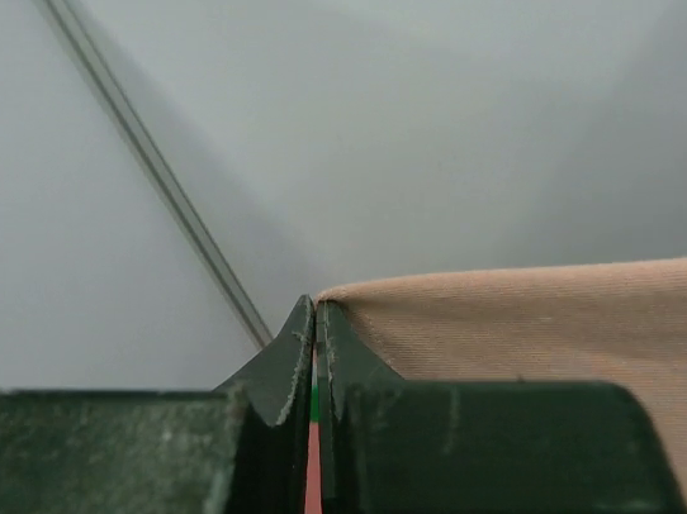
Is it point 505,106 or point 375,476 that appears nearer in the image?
point 375,476

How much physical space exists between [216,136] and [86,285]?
29.3 centimetres

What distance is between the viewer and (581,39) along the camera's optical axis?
2.210 feet

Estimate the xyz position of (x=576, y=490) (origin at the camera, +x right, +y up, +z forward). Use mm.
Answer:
(14, -14, 31)

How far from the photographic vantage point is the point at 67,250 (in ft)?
1.751

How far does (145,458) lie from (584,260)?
0.909 meters

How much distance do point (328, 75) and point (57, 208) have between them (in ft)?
1.266

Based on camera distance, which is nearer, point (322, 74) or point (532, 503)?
point (532, 503)

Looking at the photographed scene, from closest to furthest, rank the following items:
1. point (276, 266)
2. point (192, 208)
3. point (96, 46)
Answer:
point (96, 46)
point (192, 208)
point (276, 266)

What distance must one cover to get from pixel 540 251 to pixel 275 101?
1.606 ft

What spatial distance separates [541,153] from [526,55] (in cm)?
14.8

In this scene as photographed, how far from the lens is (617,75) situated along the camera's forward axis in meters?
0.697

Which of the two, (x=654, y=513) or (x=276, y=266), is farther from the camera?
(x=276, y=266)

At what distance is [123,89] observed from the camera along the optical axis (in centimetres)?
68.8

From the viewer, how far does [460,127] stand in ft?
2.382

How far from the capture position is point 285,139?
2.390 feet

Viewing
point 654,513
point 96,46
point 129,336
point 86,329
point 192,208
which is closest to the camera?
point 654,513

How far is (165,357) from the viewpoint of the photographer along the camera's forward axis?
62.4 centimetres

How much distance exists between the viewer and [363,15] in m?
0.649

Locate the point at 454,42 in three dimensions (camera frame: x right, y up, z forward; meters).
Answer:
(0.150, 0.291, 0.669)

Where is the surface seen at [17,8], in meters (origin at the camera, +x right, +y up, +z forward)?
(-0.385, 0.294, 0.564)

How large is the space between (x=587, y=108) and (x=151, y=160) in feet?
2.086

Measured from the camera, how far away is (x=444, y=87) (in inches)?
27.50
